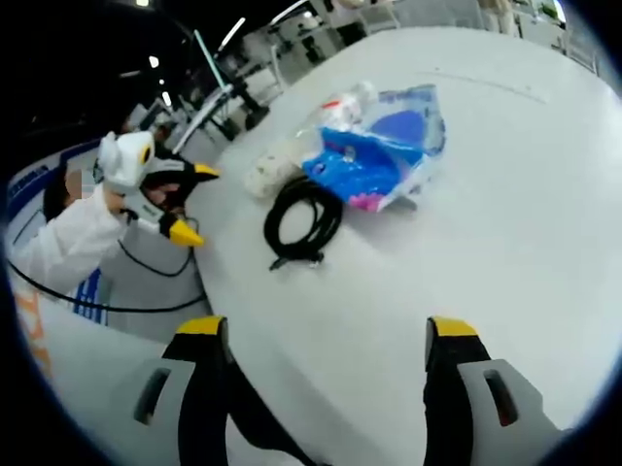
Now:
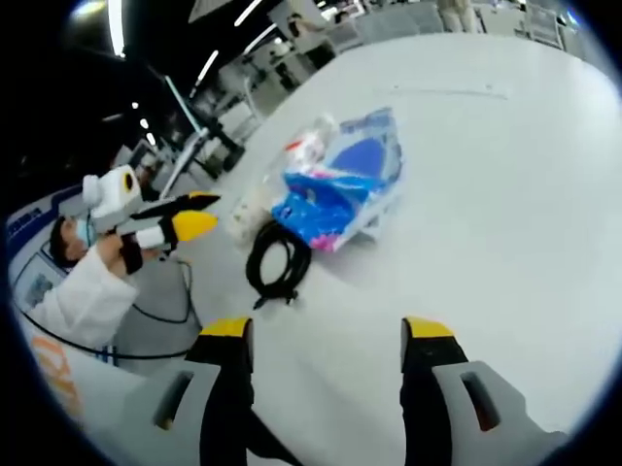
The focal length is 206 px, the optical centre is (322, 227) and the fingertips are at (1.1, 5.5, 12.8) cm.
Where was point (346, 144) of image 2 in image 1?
[385, 112]
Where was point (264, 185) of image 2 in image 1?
[296, 140]
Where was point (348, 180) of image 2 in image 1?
[392, 142]
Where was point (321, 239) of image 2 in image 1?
[361, 198]
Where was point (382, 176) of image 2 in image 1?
[425, 146]
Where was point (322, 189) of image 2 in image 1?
[364, 147]
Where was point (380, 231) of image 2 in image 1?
[421, 200]
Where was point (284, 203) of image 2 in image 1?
[317, 159]
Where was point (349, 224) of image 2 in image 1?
[396, 185]
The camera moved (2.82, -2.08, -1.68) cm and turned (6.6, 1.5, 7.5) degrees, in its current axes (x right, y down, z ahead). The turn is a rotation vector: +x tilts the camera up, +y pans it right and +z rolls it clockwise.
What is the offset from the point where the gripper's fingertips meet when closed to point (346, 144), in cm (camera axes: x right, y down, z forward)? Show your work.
Same point in image 1: (385, 112)
Lens distortion: too large to triangulate
Depth ≈ 29.8 cm
Right of the camera ≈ 3.7 cm
Down from the camera ≈ -12.8 cm
Offset = (right, down, depth) - fingertips = (3.7, -12.8, 29.8) - (1.1, 5.5, 12.8) = (2.6, -18.3, 17.0) cm
Between the fingers? no
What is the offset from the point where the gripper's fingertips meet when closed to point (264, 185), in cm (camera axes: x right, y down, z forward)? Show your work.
Same point in image 1: (296, 140)
Lens distortion: small
Corrected for the turn = (296, 140) rotated by (-6.6, -1.5, -7.5) degrees = (282, 171)
Shift in x = 282 - 264 = 18 px
Pixels from centre = 282 - 322 = -40 px
Depth = (focal length · move right - pixels from centre · move ahead) / shift = (206 · 2.82 - (-40) · (-1.68)) / 18 = (580.92 - 67.2) / 18 = 513.72 / 18 = 28.5 cm
Right of the camera ≈ -8.3 cm
Down from the camera ≈ -6.0 cm
Offset = (right, down, depth) - fingertips = (-8.3, -6.0, 28.5) - (1.1, 5.5, 12.8) = (-9.4, -11.5, 15.7) cm
Between the fingers? no
